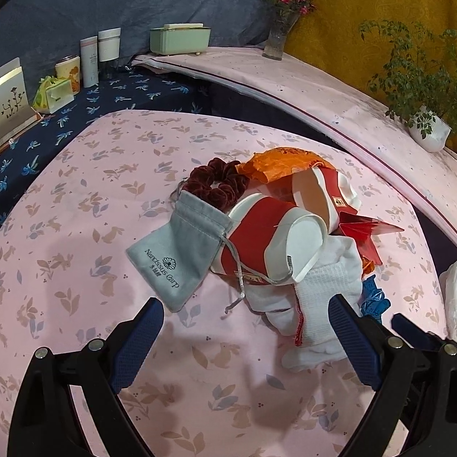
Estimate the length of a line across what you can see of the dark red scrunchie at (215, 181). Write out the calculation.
True size ≈ 6.1 cm
Opposite edges: (195, 167), (243, 194)
Size in the image = √((243 - 195)² + (194 - 167)²) = 55 px
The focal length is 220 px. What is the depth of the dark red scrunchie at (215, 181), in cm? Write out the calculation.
Distance = focal length × true size / size in the image = 220 × 6.1 / 55 = 24.4 cm
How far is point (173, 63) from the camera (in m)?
0.510
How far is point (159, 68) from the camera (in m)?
0.556
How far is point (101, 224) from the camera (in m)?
0.210
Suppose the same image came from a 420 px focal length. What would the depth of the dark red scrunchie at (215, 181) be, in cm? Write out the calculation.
Distance = focal length × true size / size in the image = 420 × 6.1 / 55 = 46.6 cm
